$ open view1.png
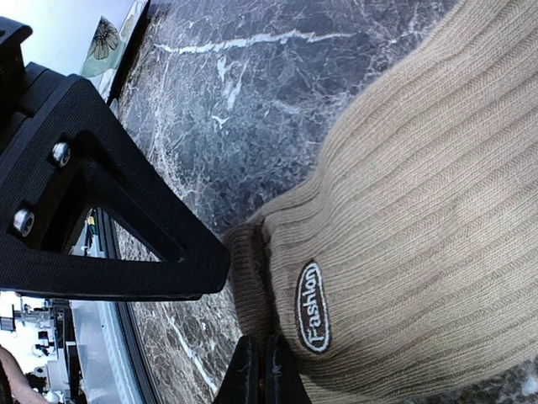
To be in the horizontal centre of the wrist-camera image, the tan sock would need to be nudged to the left.
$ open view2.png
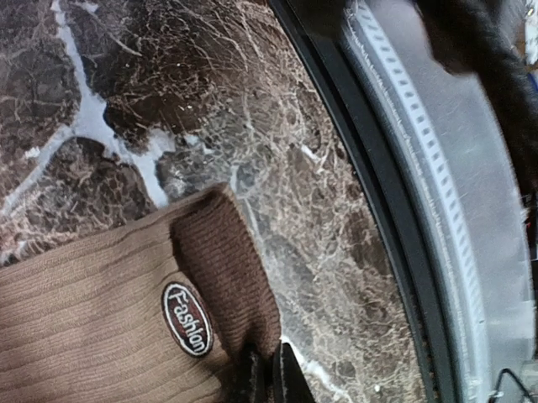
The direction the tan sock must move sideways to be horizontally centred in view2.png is right.
